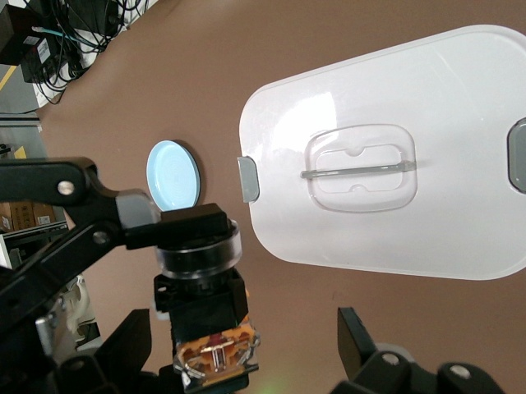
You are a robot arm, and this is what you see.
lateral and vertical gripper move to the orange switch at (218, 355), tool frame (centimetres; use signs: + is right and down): (-2.6, 7.9)
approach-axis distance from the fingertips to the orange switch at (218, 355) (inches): 3.4
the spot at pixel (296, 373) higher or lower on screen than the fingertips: lower
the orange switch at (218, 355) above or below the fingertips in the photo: below
